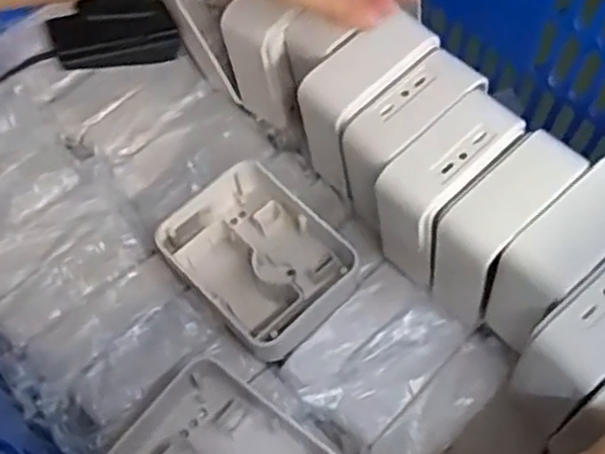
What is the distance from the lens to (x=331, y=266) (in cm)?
53.1

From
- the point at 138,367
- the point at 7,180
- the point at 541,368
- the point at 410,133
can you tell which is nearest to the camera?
the point at 541,368

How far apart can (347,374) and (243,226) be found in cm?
14.1

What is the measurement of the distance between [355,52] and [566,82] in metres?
0.168

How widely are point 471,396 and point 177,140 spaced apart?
1.014 ft

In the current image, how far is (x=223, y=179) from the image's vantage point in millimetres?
549

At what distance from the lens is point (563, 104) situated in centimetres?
54.4

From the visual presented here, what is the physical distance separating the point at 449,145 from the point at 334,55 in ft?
0.327

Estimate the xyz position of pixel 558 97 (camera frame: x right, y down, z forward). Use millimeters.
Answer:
(193, -98, 544)

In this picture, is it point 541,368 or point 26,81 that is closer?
point 541,368

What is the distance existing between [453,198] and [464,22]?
20.4 centimetres

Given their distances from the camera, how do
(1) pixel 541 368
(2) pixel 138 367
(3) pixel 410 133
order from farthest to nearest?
1. (2) pixel 138 367
2. (3) pixel 410 133
3. (1) pixel 541 368

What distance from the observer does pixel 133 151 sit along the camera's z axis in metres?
0.603

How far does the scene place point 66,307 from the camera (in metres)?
0.533

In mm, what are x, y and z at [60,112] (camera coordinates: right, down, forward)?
(-204, -97, 612)

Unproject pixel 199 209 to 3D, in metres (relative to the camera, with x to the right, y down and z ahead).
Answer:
(-0.078, -0.013, 0.547)

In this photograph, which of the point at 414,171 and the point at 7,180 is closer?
the point at 414,171

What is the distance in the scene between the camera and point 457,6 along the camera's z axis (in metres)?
0.567

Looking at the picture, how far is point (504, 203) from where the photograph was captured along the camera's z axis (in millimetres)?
424

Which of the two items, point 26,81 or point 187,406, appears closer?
point 187,406

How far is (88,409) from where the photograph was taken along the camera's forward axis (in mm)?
501

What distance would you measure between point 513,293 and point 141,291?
0.891 ft

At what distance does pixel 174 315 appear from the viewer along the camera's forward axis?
53.2 cm
